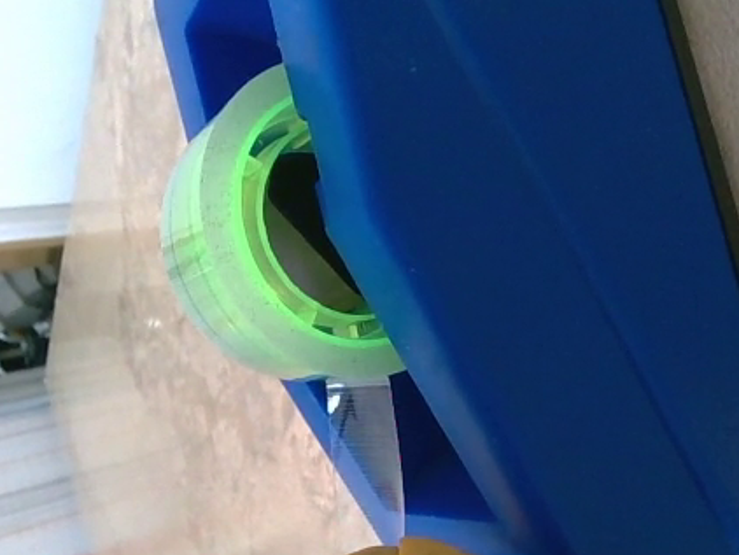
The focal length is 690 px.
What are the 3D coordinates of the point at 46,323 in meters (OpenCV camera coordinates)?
(-1.357, 0.194, 2.944)

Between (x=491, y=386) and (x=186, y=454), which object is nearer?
(x=491, y=386)

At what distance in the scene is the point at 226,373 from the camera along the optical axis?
32.5 centimetres

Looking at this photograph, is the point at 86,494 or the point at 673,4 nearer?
the point at 673,4

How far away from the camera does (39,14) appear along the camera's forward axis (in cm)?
48.6

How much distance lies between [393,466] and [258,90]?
0.195 feet

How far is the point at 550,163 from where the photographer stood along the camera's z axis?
0.090 meters

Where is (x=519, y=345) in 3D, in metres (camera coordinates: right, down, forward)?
(0.018, 0.008, 0.083)

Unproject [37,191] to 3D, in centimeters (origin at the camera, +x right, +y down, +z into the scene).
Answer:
(-31.9, -8.2, 68.2)

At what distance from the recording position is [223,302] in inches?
3.51

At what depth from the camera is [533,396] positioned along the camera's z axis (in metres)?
0.083

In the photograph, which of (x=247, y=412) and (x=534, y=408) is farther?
(x=247, y=412)

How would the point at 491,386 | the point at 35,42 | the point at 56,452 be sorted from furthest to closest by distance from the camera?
the point at 56,452, the point at 35,42, the point at 491,386

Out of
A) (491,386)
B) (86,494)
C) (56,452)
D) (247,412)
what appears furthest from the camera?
(56,452)

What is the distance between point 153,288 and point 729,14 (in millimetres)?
352

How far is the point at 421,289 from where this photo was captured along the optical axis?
8.0 centimetres

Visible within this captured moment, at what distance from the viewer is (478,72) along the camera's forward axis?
8.7 cm

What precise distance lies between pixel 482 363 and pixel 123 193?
0.384 m

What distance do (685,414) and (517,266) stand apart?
0.107 feet

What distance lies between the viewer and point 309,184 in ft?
0.293

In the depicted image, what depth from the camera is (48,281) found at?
2.943 metres

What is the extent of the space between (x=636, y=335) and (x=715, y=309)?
0.060ft
